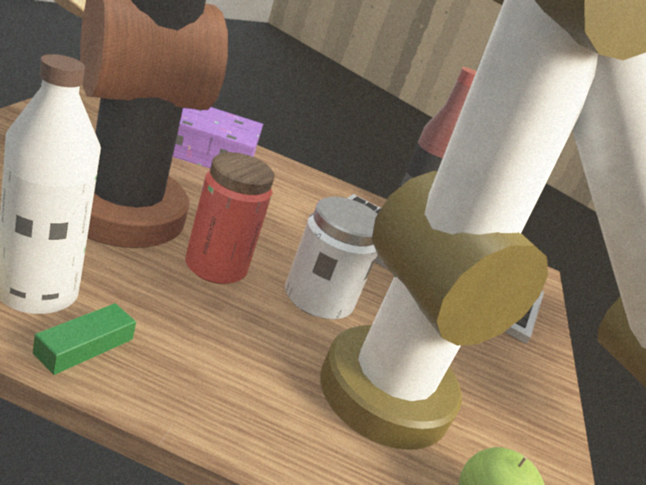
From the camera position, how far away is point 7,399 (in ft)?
1.604

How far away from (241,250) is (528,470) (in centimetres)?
33.1

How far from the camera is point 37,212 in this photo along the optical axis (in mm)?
486

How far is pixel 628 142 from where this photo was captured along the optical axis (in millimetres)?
422

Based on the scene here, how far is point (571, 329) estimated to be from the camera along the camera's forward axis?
2.332 metres

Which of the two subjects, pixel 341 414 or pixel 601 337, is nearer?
pixel 341 414

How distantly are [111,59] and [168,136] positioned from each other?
10.6 cm

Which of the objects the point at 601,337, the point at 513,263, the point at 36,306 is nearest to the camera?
the point at 513,263

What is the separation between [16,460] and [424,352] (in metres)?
1.020

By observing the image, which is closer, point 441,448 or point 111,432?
point 111,432

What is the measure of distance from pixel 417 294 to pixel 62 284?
0.301 m

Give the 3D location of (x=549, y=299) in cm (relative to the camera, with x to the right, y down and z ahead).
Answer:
(31.4, 7.9, 86.5)

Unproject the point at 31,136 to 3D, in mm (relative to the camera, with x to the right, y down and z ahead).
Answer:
(-216, -79, 462)

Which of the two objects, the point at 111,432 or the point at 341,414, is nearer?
the point at 111,432

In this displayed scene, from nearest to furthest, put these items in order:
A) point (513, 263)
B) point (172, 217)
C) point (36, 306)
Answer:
point (513, 263) → point (36, 306) → point (172, 217)

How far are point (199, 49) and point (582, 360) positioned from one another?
1.978 metres

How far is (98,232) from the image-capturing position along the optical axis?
640 millimetres

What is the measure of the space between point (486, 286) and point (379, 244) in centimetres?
10.3

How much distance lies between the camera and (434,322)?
0.469m

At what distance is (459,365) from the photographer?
669 mm

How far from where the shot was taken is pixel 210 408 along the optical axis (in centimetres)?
51.1

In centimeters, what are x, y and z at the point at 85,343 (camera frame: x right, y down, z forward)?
(-18.9, 8.1, 49.8)

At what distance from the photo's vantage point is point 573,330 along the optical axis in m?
2.333
